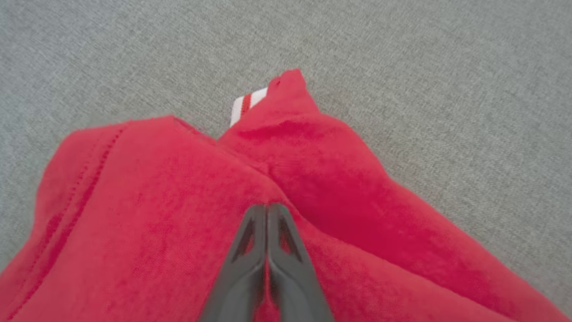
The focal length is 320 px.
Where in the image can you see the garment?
(154, 259)

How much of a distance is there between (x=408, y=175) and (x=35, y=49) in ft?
0.649

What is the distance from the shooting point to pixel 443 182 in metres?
0.135

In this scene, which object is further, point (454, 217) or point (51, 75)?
point (51, 75)

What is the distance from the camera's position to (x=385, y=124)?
0.476 feet

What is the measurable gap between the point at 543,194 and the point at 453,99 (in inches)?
2.16

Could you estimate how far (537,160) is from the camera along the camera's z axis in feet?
0.452

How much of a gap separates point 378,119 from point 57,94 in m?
0.157

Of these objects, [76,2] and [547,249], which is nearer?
[547,249]

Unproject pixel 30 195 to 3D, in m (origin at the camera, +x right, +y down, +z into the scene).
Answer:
(-0.120, 0.016, 0.144)

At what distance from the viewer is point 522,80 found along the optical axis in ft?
0.503

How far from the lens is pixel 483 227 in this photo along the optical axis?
0.127 m

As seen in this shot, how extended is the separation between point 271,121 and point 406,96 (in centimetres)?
6.4

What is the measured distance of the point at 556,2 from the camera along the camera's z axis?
174 millimetres

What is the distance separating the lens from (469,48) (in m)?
0.160

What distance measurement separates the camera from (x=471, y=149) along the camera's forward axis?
0.140 metres

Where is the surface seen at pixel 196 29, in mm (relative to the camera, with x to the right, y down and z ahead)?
(-45, -65, 167)

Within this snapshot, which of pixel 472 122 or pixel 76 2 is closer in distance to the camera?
pixel 472 122
